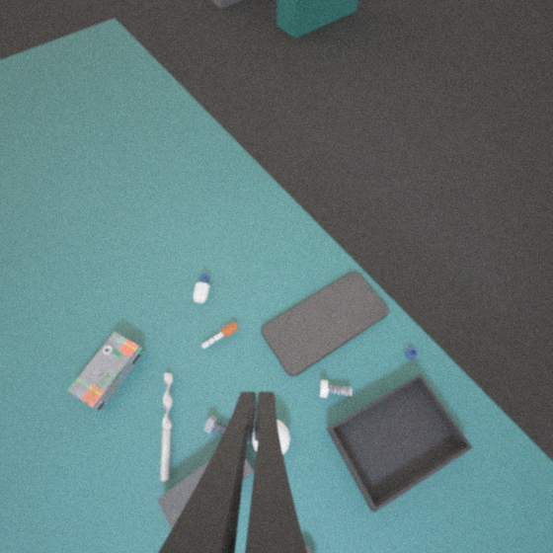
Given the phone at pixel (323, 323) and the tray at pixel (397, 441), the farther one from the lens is the phone.
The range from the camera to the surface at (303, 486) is thirty-eight centimetres.
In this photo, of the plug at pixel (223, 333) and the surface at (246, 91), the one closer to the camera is the plug at pixel (223, 333).
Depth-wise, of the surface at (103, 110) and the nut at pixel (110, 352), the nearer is the nut at pixel (110, 352).
